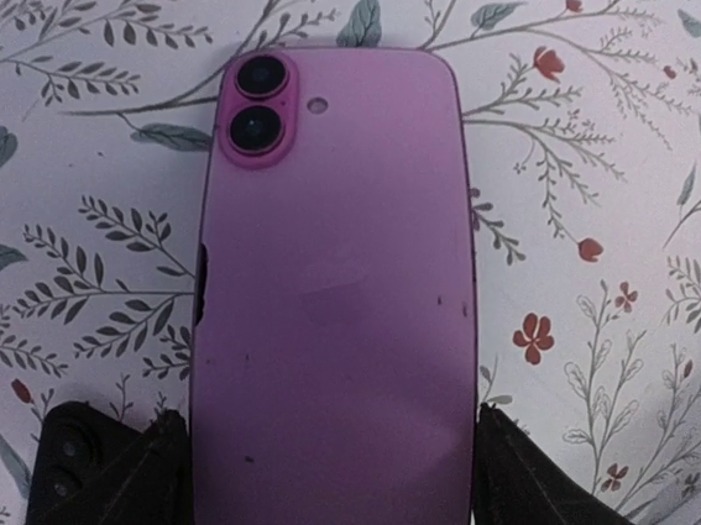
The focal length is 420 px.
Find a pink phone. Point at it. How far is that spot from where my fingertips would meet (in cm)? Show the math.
Where the fingertips would meet: pixel (331, 435), depth ≈ 9.4 cm
Pink phone: pixel (335, 383), depth ≈ 9.3 cm
Ahead = object depth − fingertip depth = 9.3 − 9.4 = -0.1 cm
Right of the fingertips ≈ 0.1 cm
Down from the fingertips ≈ -1.4 cm
Total distance = √(ahead² + right² + down²) = √((-0.1)² + 0.1² + (-1.4)²) = 1.4 cm
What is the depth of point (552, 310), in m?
0.130
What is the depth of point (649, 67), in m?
0.150
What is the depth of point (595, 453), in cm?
12.4
